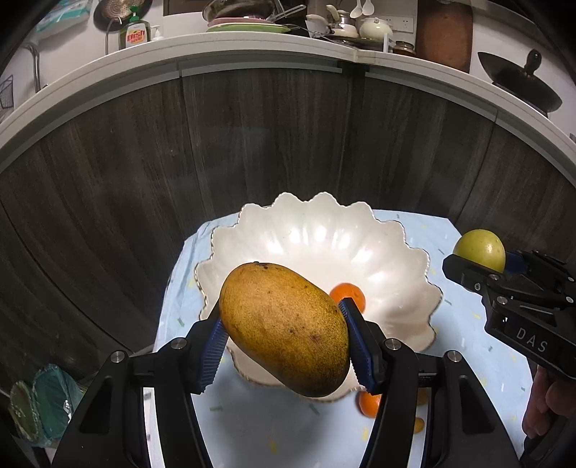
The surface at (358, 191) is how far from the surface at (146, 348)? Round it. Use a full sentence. The distance of the surface at (146, 348) from the surface at (358, 191) is about 0.84 metres.
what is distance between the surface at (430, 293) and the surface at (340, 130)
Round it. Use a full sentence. The distance from the surface at (430, 293) to the surface at (340, 130) is 0.51 metres.
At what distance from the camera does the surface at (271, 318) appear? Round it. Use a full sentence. Judging by eye, the surface at (271, 318) is 0.09 metres from the camera.
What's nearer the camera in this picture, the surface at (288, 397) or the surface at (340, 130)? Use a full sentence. Comparing how far the surface at (288, 397) and the surface at (340, 130) are from the camera, the nearer is the surface at (288, 397).
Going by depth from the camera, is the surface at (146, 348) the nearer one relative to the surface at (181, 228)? no
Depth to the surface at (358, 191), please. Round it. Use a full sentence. The estimated depth of the surface at (358, 191) from the camera is 0.65 metres.
